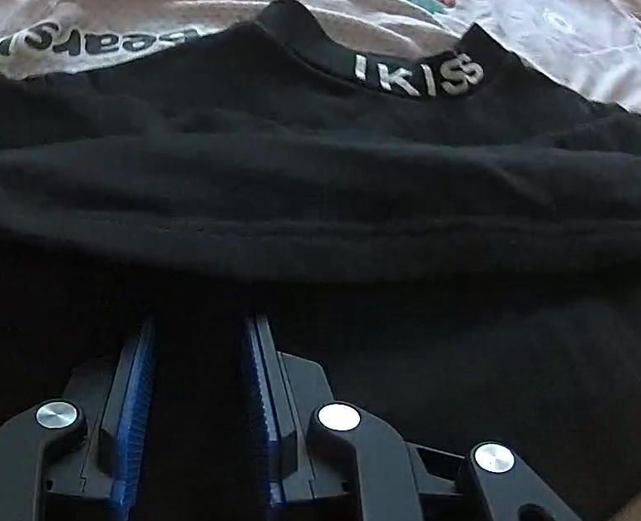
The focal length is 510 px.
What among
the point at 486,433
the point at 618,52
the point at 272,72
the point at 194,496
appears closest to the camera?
the point at 194,496

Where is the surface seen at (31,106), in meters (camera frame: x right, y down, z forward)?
(-0.107, -0.057, 0.164)

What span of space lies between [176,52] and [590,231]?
0.627 feet

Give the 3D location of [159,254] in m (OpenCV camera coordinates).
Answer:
(-0.036, -0.001, 0.112)

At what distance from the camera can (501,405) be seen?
144 mm

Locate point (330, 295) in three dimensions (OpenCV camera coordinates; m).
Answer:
(0.003, 0.010, 0.148)

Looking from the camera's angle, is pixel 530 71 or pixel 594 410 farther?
pixel 530 71

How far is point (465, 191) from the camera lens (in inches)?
6.58

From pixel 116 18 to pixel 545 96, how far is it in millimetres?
256

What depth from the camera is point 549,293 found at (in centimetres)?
17.3

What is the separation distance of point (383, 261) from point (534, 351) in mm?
63

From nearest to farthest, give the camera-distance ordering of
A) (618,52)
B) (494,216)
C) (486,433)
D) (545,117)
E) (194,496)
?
(194,496) → (486,433) → (494,216) → (545,117) → (618,52)

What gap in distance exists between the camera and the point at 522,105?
0.906 feet

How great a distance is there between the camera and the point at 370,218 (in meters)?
0.149

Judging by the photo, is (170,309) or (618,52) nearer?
(170,309)

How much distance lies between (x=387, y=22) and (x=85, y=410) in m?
0.292

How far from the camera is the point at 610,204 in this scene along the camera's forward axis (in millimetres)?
183

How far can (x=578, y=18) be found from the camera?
414mm

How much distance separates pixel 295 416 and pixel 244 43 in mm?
186

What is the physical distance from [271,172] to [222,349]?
0.050 m

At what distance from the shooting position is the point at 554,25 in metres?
0.385

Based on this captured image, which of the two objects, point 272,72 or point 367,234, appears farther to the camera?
point 272,72

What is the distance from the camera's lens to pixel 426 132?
237 mm
